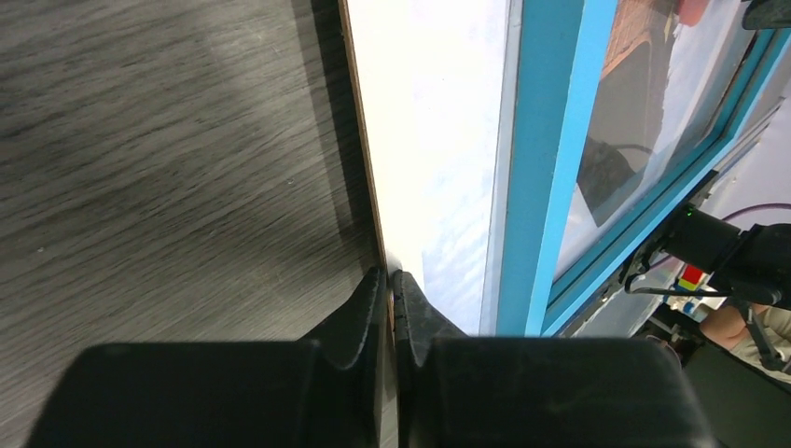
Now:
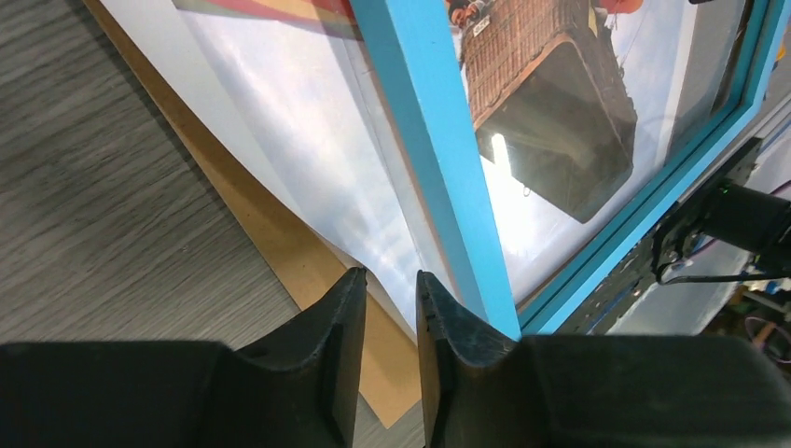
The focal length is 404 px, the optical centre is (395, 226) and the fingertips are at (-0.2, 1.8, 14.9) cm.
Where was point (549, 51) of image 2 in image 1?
[634, 48]
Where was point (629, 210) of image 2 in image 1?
[628, 219]
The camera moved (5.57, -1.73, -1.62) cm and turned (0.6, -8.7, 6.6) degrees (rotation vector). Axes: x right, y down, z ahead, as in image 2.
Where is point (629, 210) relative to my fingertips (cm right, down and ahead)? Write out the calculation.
Same point in image 1: (628, 219)
Lens distortion: small
Corrected for the turn = (628, 219) rotated by (-0.6, 8.7, -6.6) degrees = (716, 189)
Disparity in x = 716 - 629 = 87 px
Pixels from centre = 716 - 395 = 321 px
Depth = (focal length × move right - pixels from centre × move ahead) / disparity = (404 × 5.57 - 321 × (-1.62)) / 87 = (2250.28 - (-520.02)) / 87 = 2770.3 / 87 = 31.8 cm
Right of the camera ≈ 18.6 cm
Down from the camera ≈ -1.3 cm
From the fingertips = (right, down, depth) - fingertips = (18.6, -1.3, 31.8) - (-0.2, 1.8, 14.9) = (18.8, -3.1, 16.9) cm
Is that point where the fingertips would close? no
